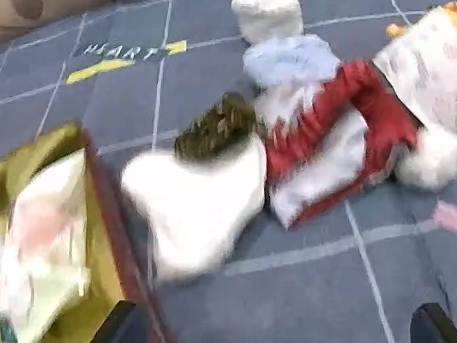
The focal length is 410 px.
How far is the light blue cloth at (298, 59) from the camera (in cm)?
31.7
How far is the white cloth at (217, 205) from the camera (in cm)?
23.9
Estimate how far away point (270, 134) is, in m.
0.25
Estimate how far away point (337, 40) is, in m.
0.36
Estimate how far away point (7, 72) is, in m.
0.42
